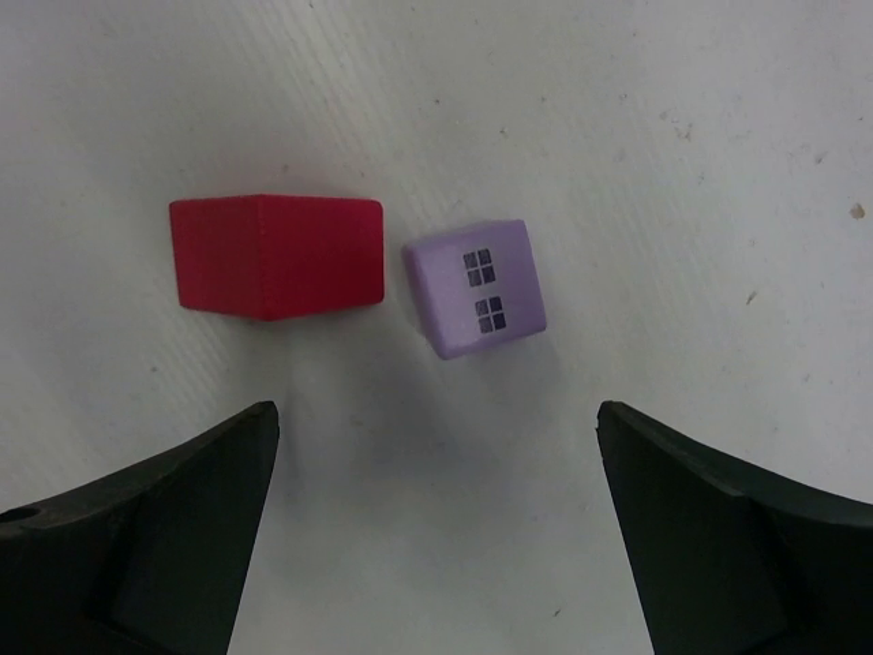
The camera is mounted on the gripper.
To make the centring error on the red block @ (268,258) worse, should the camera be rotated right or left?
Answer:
right
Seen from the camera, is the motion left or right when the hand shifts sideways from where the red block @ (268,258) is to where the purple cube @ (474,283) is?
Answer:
right
